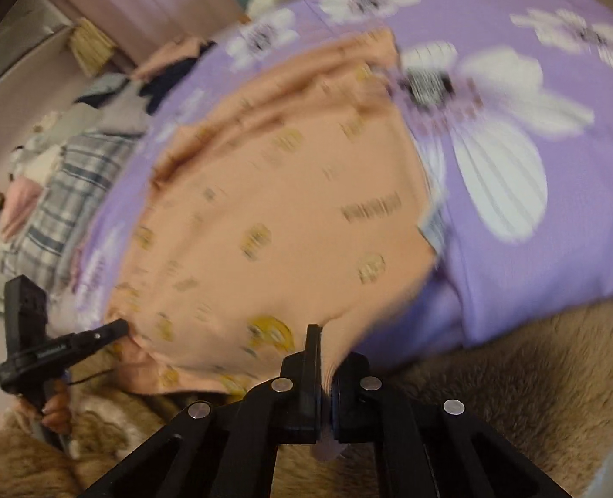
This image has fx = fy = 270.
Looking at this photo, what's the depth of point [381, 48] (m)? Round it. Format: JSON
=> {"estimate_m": 0.22}
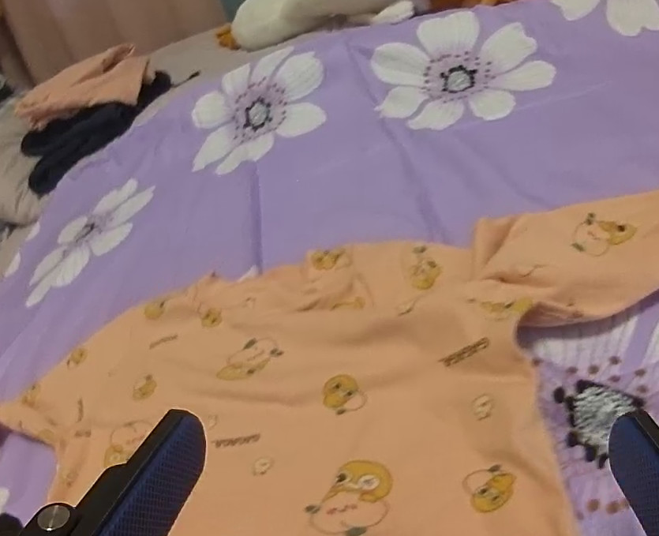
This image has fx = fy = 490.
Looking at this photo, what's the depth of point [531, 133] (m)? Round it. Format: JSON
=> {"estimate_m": 0.43}
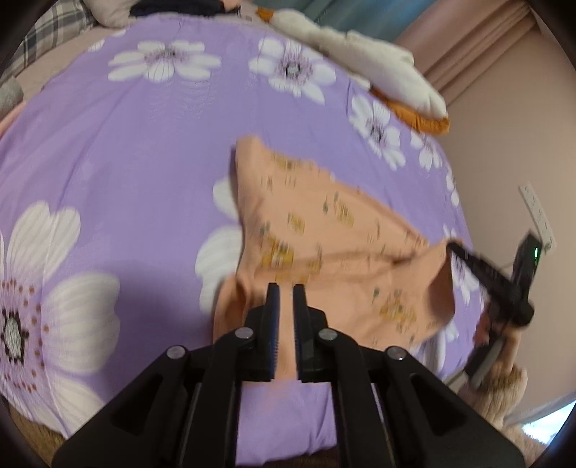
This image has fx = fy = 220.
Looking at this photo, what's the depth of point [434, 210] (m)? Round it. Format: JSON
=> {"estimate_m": 0.58}
